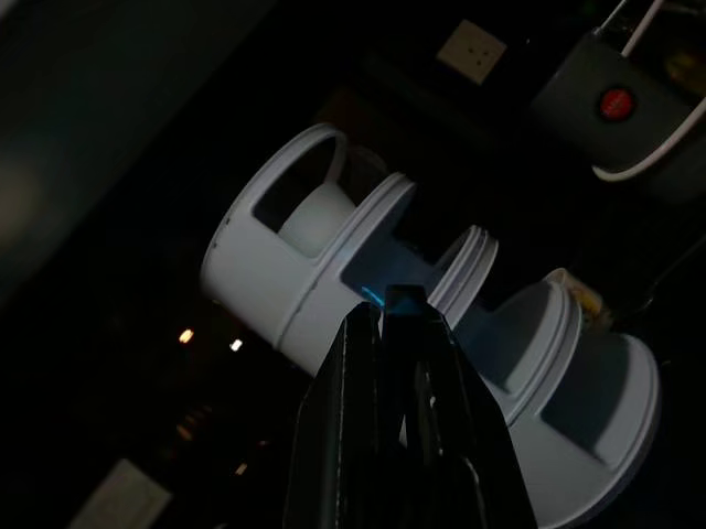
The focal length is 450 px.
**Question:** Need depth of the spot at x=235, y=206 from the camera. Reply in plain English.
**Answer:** From where the picture was taken, the spot at x=235, y=206 is about 40.4 centimeters away.

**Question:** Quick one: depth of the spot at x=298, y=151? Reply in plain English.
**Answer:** The estimated depth of the spot at x=298, y=151 from the camera is 40.8 centimeters.

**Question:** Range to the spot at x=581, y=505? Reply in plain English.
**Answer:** The z-distance from the camera to the spot at x=581, y=505 is 34.4 centimeters.

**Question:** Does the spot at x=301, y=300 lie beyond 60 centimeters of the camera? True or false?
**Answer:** False

